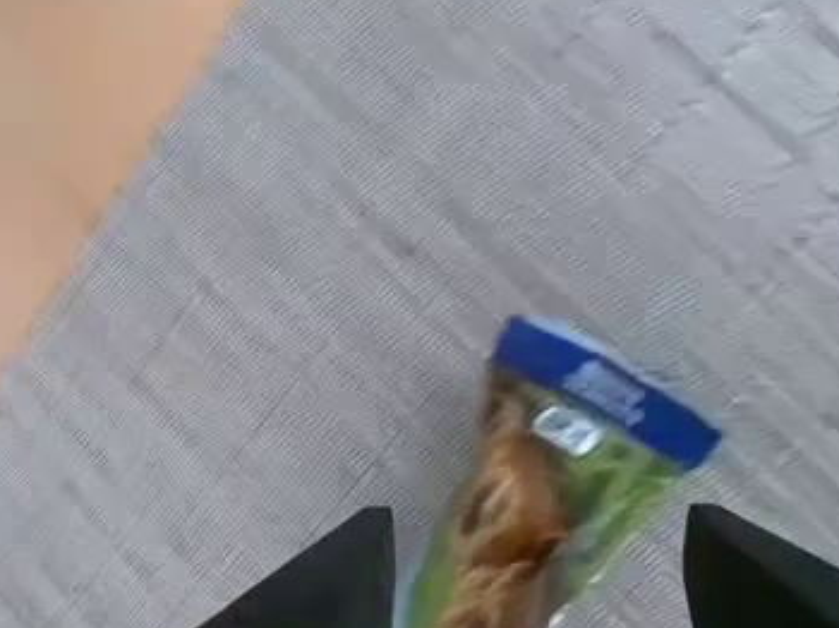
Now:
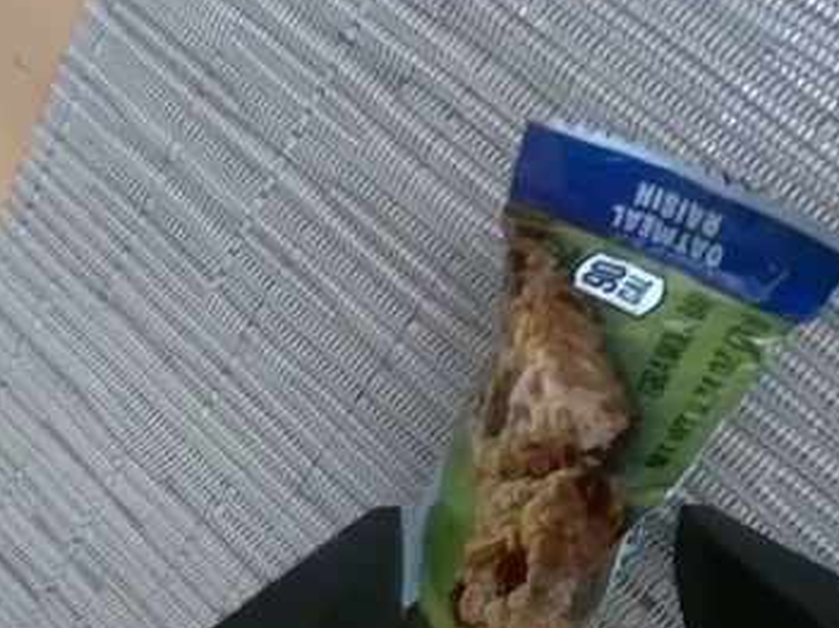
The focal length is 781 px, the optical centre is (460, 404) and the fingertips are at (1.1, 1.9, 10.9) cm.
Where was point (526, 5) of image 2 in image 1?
[509, 213]
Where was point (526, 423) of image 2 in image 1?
[494, 525]
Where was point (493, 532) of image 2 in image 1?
[465, 603]
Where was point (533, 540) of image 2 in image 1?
[494, 611]
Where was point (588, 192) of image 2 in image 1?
[550, 365]
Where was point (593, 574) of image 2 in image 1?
out of view
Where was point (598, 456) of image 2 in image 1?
[545, 553]
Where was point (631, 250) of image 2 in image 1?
[576, 408]
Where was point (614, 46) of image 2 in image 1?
[570, 257]
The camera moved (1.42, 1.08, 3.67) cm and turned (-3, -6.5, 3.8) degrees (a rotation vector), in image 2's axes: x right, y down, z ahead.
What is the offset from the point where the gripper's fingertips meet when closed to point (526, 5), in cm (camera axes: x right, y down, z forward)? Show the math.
In image 1: (509, 213)
Lens distortion: small
Without the rotation = (509, 213) rotated by (3, 6.5, -3.8) degrees = (586, 160)
Shift in y = 160 - 5 = 155 px
Pixels from centre = 160 - 404 = -244 px
Depth = (focal length * move down - pixels from centre * move ahead) / shift = (781 * 1.08 - (-244) * 3.67) / 155 = (843.48 - (-895.48)) / 155 = 1738.96 / 155 = 11.2 cm
Right of the camera = (x - centre x) * depth / focal length = (526 - 460) * 11.2 / 781 = 0.9 cm
Down from the camera = (y - centre y) * depth / focal length = (5 - 404) * 11.2 / 781 = -5.7 cm
Offset = (right, down, depth) - fingertips = (0.9, -5.7, 11.2) - (1.1, 1.9, 10.9) = (-0.2, -7.6, 0.3) cm
Is that point where the fingertips would close? no
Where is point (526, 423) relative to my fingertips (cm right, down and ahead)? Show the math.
In image 1: (494, 525)
Lens distortion: small
Without the rotation = (494, 525) rotated by (3, 6.5, -3.8) degrees = (590, 479)
Shift in x = 590 - 526 = 64 px
Pixels from centre = 590 - 460 = 130 px
Depth = (focal length * move right - pixels from centre * move ahead) / shift = (781 * 1.42 - 130 * 3.67) / 64 = (1109.02 - 477.1) / 64 = 631.92 / 64 = 9.9 cm
Right of the camera = (x - centre x) * depth / focal length = (526 - 460) * 9.9 / 781 = 0.8 cm
Down from the camera = (y - centre y) * depth / focal length = (423 - 404) * 9.9 / 781 = 0.2 cm
Offset = (right, down, depth) - fingertips = (0.8, 0.2, 9.9) - (1.1, 1.9, 10.9) = (-0.3, -1.7, -1.0) cm
Is that point where the fingertips would close? no
